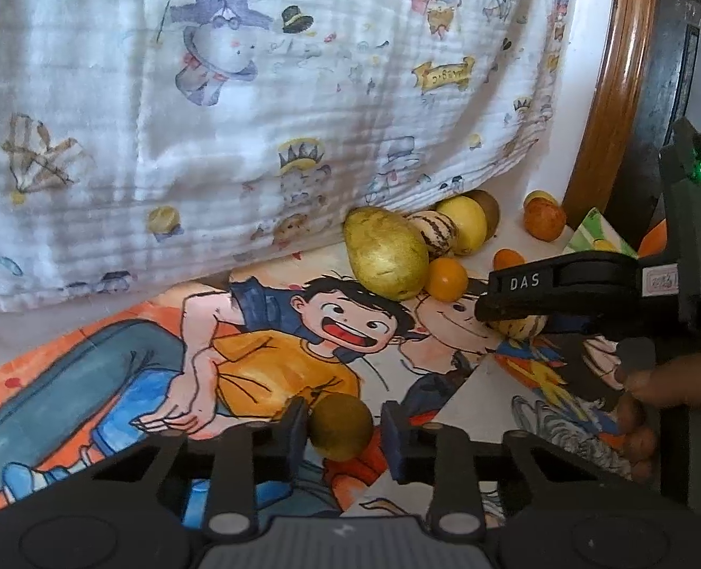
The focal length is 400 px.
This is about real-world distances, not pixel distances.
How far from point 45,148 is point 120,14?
5.5 cm

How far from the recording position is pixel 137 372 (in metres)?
0.158

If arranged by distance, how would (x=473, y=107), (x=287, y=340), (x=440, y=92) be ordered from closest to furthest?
(x=287, y=340) < (x=440, y=92) < (x=473, y=107)

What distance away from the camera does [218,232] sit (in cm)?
18.1

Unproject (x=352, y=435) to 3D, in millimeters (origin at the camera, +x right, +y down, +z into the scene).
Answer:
(1, 57, 140)

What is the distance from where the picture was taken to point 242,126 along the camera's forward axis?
0.161m

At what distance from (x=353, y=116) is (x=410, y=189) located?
0.373 feet

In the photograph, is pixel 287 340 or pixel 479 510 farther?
pixel 287 340

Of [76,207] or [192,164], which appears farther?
[192,164]

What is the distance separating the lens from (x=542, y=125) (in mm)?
445

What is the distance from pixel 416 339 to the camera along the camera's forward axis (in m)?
0.245

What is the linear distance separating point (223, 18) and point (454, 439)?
170 mm

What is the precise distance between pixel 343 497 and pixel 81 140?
0.167 m

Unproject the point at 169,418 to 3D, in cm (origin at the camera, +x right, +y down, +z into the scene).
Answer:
(-7.5, 5.5, 14.3)

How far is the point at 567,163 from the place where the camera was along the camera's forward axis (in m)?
0.570

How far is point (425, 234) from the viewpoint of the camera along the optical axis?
0.301 m

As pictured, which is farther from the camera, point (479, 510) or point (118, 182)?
point (118, 182)

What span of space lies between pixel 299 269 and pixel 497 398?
151mm

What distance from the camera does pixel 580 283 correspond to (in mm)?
141

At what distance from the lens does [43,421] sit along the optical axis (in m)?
0.118

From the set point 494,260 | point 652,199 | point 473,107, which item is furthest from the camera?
point 652,199

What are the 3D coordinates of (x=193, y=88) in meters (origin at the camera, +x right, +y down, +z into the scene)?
(-0.062, -0.080, 0.135)

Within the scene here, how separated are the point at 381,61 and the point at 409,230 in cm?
11.5
